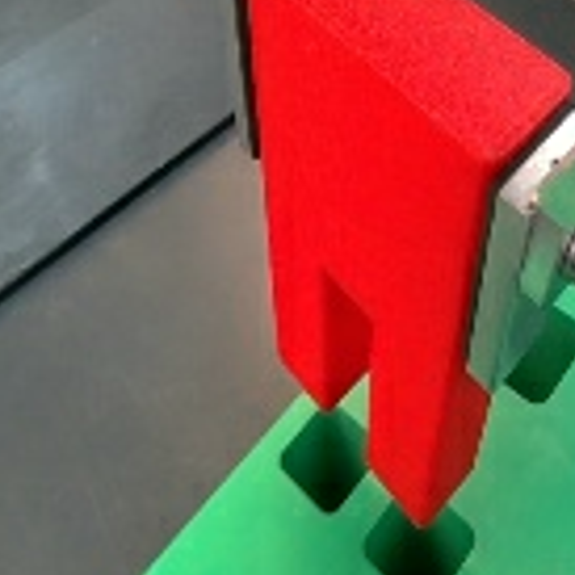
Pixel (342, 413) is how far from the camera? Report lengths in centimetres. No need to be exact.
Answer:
Pixel (342, 413) sits about 23 cm away.
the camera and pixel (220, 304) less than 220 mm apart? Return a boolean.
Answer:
false
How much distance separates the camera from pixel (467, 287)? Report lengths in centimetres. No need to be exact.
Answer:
Depth: 12 cm.
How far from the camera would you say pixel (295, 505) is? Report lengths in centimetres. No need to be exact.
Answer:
The camera is 21 cm from pixel (295, 505).
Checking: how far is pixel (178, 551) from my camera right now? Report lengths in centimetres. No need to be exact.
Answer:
Looks like 21 cm.
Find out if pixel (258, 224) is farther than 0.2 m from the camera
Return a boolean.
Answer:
true
